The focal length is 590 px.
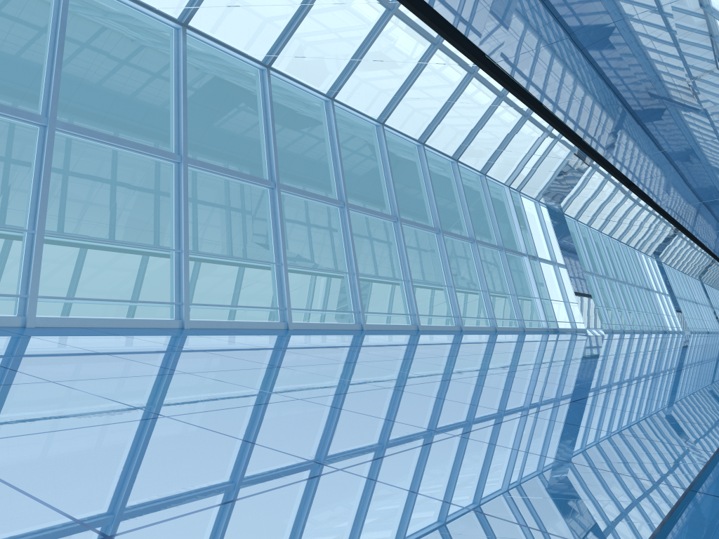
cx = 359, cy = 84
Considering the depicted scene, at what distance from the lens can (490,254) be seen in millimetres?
36122

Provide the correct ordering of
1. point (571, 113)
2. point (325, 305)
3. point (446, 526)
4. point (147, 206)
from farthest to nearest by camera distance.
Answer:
point (147, 206)
point (325, 305)
point (571, 113)
point (446, 526)

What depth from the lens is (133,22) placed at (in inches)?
2335

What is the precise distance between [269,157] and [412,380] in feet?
20.2

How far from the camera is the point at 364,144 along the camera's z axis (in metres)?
45.3

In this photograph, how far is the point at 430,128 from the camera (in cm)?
1323

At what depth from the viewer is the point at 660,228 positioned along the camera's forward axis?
69.6ft

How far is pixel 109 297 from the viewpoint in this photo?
5147cm

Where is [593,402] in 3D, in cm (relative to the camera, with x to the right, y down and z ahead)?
(175, 238, 444)

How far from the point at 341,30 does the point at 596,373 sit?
503 cm

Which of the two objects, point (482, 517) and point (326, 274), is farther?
point (326, 274)

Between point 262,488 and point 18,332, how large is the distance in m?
4.68

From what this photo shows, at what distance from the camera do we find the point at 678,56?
790cm

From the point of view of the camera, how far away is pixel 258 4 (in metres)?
7.63

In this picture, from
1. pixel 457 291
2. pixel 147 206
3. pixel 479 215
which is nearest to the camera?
pixel 457 291

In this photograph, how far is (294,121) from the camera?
50262 millimetres

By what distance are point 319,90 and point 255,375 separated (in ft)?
26.6

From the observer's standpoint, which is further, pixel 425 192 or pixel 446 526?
pixel 425 192

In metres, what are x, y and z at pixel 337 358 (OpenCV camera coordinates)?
(-0.22, 2.66, 5.78)

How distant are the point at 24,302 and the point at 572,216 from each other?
2292 cm

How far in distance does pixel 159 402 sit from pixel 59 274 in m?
58.5

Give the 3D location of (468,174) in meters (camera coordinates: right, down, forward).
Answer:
(7.49, 6.18, 40.77)
